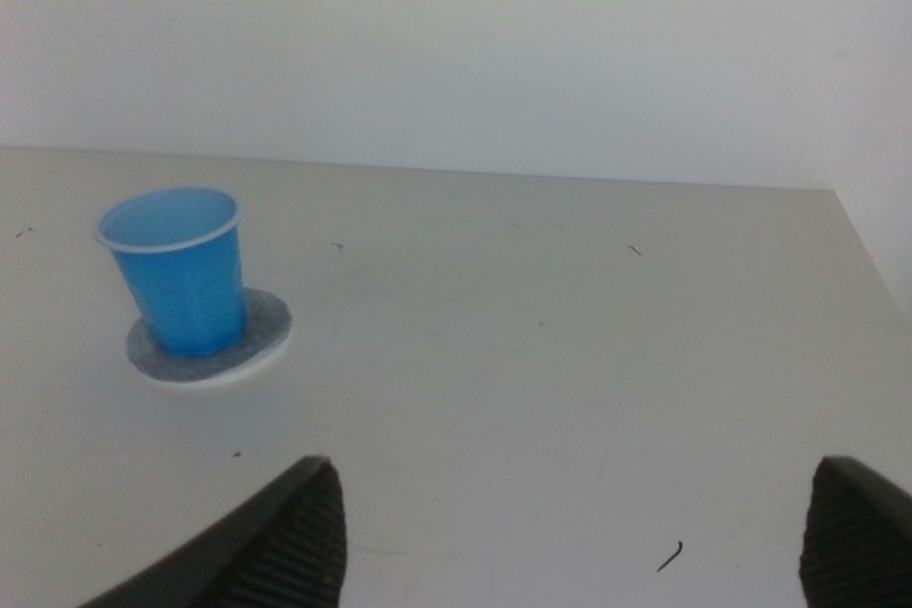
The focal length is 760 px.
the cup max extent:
3.6in
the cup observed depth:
16.2in
